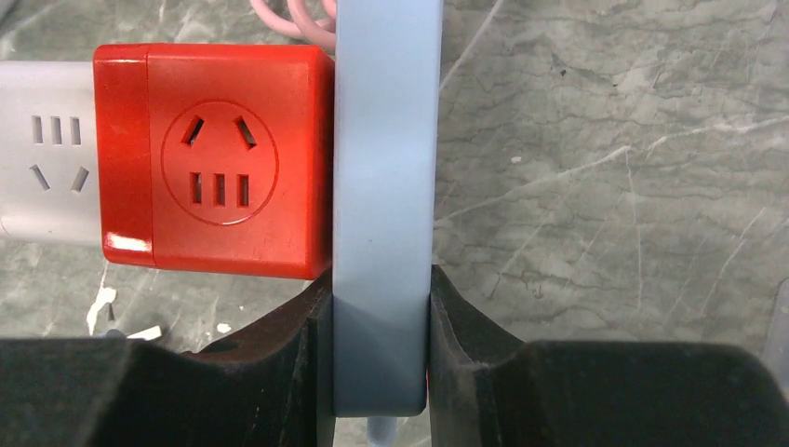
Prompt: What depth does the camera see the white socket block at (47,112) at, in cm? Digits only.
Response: 11.2

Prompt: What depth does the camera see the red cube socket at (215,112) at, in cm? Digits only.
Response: 9.9

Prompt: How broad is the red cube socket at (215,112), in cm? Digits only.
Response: 6.0

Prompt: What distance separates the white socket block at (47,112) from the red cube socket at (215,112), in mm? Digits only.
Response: 55

